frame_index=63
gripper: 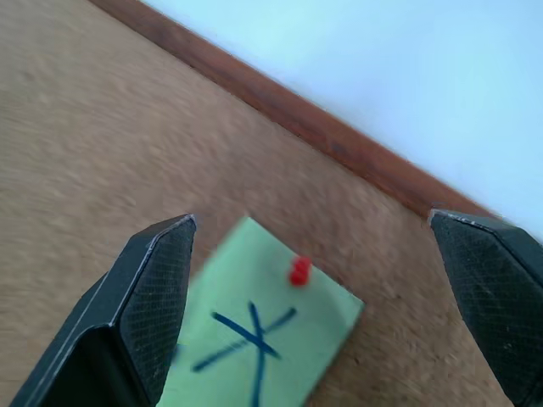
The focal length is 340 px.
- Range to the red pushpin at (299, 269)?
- 0.122 metres
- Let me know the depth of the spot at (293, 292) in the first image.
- 0.119 metres
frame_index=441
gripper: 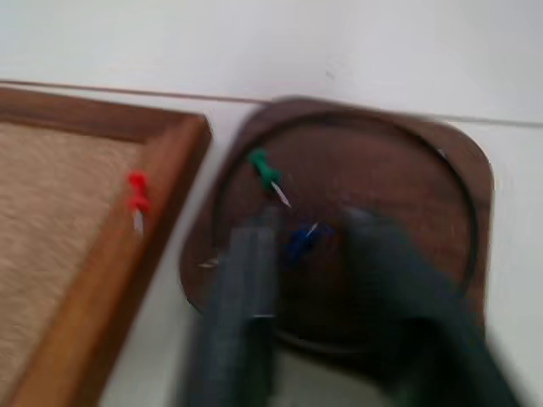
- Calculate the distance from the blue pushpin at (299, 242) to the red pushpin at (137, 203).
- 0.057 metres
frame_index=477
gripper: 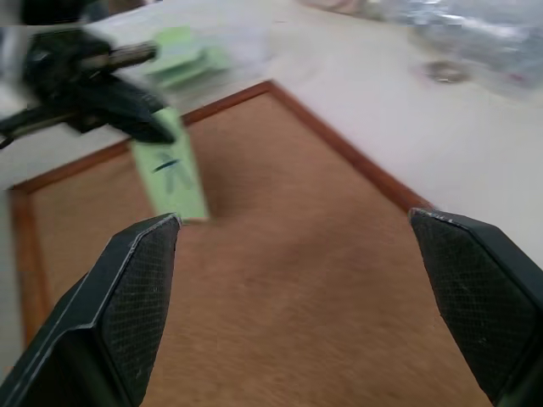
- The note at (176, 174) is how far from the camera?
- 0.222 metres
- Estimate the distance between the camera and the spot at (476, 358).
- 0.072 metres
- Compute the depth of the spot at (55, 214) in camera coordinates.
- 0.299 metres
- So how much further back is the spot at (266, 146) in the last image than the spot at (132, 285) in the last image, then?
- 0.262 metres
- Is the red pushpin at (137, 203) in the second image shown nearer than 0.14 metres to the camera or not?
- yes
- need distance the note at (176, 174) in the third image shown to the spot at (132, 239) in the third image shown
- 0.154 metres
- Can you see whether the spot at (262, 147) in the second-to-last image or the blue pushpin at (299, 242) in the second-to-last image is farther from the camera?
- the spot at (262, 147) in the second-to-last image
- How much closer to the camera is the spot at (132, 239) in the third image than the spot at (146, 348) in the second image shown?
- 0.030 metres
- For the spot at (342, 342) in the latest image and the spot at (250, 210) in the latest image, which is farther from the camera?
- the spot at (250, 210) in the latest image
